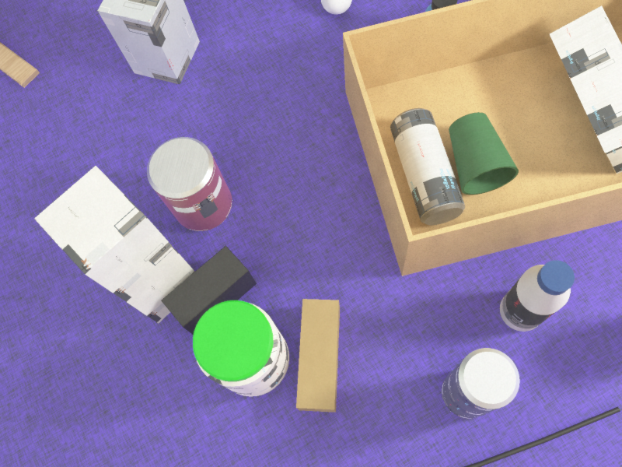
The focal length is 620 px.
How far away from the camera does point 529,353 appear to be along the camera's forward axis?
2.218 ft

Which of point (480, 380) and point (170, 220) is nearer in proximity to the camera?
point (480, 380)

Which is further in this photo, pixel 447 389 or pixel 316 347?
pixel 316 347

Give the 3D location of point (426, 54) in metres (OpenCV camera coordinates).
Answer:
(0.144, -0.222, 0.766)

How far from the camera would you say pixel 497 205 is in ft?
2.412

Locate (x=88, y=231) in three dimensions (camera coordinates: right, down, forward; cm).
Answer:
(-19.6, -0.2, 54.1)

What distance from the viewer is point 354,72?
0.682m

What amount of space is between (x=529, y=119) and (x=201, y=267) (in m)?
0.443

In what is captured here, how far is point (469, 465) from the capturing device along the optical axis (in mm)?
639

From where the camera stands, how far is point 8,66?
85.4 centimetres

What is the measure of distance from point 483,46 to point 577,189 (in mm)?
214

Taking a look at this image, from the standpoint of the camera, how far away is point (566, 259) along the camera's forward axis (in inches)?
27.92

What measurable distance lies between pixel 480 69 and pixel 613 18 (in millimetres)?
179

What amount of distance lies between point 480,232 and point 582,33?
27.2 cm

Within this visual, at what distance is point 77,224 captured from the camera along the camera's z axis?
544mm

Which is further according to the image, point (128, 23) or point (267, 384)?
point (128, 23)

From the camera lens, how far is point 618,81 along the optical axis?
0.670m
